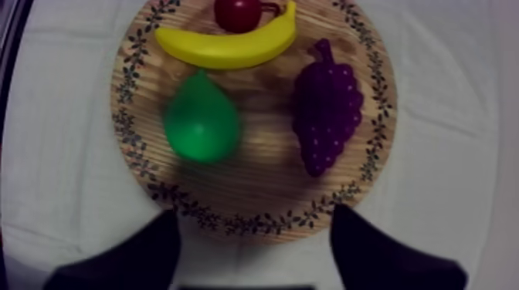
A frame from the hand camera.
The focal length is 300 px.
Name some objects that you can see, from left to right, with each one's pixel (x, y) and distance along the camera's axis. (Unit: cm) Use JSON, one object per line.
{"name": "green toy pear", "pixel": [202, 125], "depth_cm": 22.4}
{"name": "yellow toy banana", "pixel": [259, 46], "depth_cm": 25.8}
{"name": "round wooden plate", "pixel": [263, 193], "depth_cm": 28.8}
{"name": "purple toy grapes", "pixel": [328, 102], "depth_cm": 25.8}

